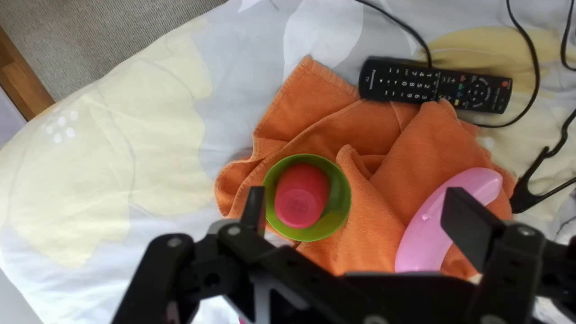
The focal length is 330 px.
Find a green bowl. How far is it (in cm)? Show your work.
Pixel: (338, 216)
Opposite edges: (307, 154), (307, 241)
Apparent span = 241 - 154 = 87 px
Actual span ≈ 11.8 cm
Distance from the camera = focal length × actual span / apparent span = 330 × 11.8 / 87 = 44.8 cm
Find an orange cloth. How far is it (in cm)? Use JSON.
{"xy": [387, 148], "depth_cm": 46.5}
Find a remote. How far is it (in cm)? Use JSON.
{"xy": [434, 85], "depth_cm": 44.5}
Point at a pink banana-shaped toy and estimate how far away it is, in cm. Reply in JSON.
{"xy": [427, 220], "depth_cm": 37.5}
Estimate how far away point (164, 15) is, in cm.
103.2
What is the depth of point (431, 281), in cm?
9.3
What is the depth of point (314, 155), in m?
0.439
